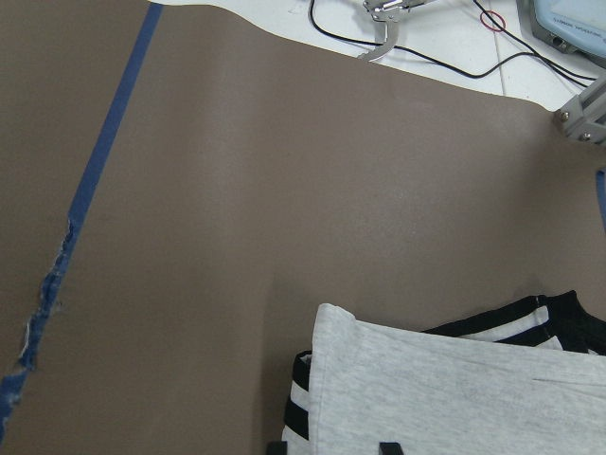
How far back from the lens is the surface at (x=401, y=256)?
30.0cm.
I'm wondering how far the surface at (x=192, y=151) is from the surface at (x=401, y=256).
15.8cm.
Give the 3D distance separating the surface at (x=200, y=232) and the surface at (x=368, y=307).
11.5cm.
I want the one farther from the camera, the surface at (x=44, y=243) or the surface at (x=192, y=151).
The surface at (x=192, y=151).
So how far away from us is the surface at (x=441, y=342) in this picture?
26.7cm.
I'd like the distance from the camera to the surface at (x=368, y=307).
27.8cm.
